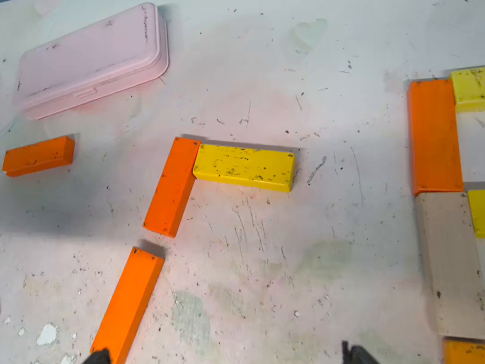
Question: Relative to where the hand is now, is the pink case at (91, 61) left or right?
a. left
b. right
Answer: a.

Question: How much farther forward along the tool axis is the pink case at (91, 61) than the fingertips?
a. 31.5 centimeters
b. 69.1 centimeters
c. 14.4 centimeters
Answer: a.

